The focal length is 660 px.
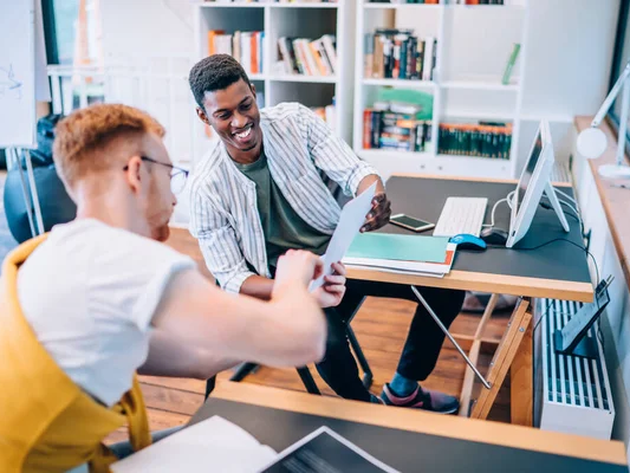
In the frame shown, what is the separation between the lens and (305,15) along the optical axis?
3964 millimetres

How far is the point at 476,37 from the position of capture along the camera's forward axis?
422cm

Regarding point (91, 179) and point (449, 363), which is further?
point (449, 363)

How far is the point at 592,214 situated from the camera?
2.74 m

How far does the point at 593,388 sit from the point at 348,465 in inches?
45.1

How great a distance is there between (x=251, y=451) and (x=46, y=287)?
0.39m

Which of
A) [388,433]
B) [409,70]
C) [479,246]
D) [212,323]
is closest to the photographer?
[212,323]

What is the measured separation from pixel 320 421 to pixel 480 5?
295cm

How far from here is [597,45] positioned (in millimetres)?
4007

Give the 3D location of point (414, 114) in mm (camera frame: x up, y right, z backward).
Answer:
(710, 576, -3820)

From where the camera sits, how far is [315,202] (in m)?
2.12

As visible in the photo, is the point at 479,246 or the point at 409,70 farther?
the point at 409,70

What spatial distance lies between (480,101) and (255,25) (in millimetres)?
1543

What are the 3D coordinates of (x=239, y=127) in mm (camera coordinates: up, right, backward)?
(317, -219, -1902)

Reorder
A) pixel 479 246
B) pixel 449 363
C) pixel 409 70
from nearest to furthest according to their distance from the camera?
pixel 479 246 < pixel 449 363 < pixel 409 70

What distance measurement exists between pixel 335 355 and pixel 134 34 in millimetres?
3639

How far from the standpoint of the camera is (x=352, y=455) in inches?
38.4

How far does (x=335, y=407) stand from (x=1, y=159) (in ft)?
18.5

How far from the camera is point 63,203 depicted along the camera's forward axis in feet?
12.5

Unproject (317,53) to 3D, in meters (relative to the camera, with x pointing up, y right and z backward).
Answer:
(1.04, 0.01, -3.73)

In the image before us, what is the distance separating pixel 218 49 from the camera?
3833 mm

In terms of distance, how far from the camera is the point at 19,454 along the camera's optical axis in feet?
2.80

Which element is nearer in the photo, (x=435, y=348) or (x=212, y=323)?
(x=212, y=323)
